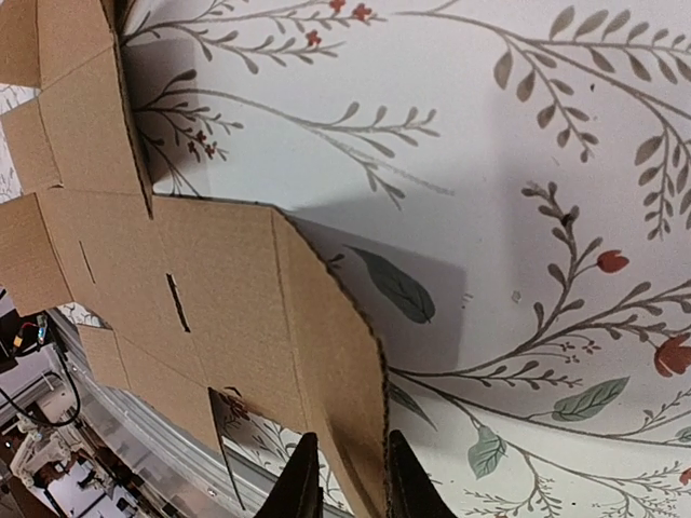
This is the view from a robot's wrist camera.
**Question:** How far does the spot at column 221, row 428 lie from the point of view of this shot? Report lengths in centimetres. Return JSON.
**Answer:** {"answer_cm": 19.6}

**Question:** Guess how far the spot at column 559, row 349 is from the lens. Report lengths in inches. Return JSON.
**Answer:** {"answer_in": 3.0}

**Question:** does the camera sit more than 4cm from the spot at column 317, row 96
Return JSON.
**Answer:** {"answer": true}

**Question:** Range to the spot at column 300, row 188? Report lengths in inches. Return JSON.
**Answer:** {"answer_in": 3.7}

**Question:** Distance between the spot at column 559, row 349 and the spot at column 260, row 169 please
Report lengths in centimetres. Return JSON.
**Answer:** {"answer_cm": 9.0}

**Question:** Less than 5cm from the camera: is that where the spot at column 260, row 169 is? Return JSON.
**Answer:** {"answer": false}

